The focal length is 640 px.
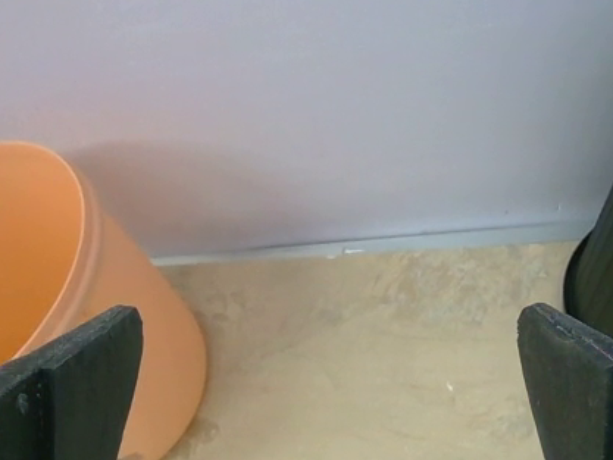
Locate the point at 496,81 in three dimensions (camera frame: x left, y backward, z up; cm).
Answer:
(-14.6, -48.4, 11.4)

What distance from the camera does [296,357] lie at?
611mm

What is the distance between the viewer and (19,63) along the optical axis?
1.706 feet

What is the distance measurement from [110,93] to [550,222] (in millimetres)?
421

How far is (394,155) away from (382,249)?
12.2cm

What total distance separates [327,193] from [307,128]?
3.50 inches

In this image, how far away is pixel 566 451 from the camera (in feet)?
0.386

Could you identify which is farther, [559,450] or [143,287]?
[143,287]

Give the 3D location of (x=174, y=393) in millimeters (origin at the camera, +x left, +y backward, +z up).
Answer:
(116, -559, -143)

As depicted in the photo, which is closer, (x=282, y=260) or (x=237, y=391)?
(x=237, y=391)

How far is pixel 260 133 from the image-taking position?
559 mm

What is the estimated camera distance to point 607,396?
0.100 metres

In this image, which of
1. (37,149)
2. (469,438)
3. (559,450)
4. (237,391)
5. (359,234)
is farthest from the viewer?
(359,234)

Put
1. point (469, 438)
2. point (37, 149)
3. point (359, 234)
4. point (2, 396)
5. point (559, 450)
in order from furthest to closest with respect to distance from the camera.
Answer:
1. point (359, 234)
2. point (469, 438)
3. point (37, 149)
4. point (559, 450)
5. point (2, 396)

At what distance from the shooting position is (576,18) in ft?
1.413

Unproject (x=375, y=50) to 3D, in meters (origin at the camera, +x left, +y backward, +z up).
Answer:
(-0.052, -0.472, 0.133)

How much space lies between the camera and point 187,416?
58.4 cm

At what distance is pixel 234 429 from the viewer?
1.931 feet

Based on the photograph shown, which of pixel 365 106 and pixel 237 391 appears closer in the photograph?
pixel 365 106

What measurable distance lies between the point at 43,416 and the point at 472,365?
504 millimetres

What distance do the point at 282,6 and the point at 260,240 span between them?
0.297 m

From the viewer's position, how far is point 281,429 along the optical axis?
0.576 m

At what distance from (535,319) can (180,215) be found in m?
0.566
